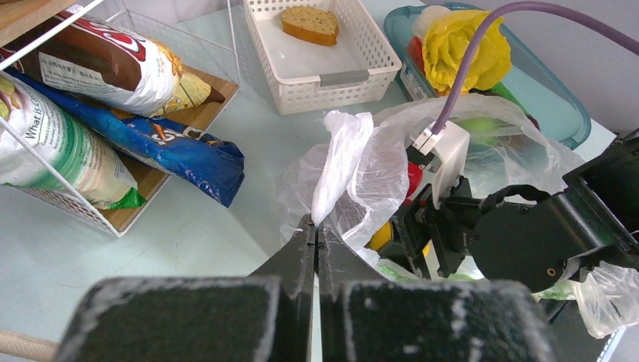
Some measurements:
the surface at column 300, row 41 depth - 63.9 cm
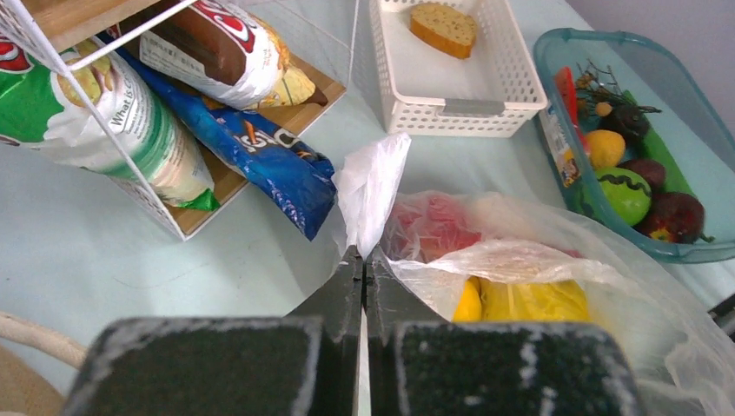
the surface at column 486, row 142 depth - 54.2 cm
